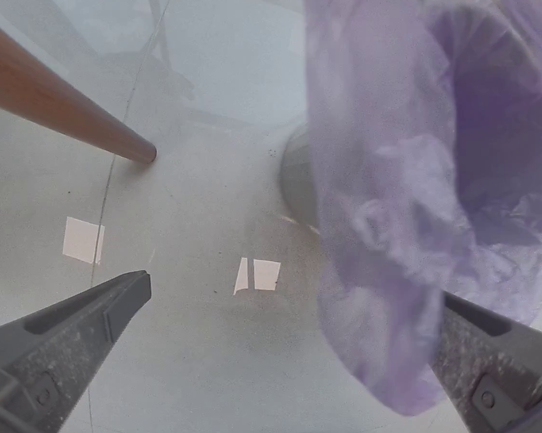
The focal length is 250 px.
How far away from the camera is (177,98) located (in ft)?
0.910

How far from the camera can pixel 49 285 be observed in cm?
27.3

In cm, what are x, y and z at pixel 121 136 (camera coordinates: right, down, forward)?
(-11.8, -5.8, 17.0)

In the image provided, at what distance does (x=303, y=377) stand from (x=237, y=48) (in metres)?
0.509

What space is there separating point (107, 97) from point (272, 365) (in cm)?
44.4

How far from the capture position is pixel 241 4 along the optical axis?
0.894 feet

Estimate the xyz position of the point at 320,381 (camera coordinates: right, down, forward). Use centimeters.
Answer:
(8.4, 28.4, 40.2)

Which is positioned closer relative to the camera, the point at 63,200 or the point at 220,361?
the point at 63,200

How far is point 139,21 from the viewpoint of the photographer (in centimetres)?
24.3

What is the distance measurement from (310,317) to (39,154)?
0.439 meters

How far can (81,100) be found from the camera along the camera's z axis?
10.7 centimetres

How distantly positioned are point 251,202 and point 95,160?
0.206 m

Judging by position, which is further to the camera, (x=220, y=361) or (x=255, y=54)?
(x=220, y=361)

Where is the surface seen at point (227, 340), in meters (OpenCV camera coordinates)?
(-0.059, 0.177, 0.347)

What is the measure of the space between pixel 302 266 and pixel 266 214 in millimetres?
91

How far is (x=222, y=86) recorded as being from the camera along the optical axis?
11.38 inches

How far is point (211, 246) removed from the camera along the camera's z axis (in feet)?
1.049

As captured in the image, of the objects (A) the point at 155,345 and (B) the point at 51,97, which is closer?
(B) the point at 51,97

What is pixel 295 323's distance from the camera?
36.9 centimetres

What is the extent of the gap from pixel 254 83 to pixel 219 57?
60 mm

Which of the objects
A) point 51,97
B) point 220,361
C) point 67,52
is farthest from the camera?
point 220,361

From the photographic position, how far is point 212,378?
0.352 meters

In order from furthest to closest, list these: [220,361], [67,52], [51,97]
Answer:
[220,361]
[67,52]
[51,97]
